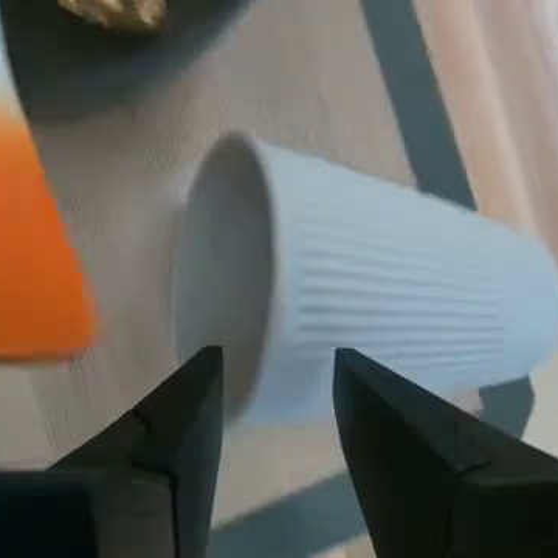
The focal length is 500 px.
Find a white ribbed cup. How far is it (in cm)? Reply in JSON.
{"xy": [332, 261], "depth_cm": 12.2}
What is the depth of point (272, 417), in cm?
12.9
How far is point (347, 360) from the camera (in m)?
0.10
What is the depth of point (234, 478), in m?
0.18
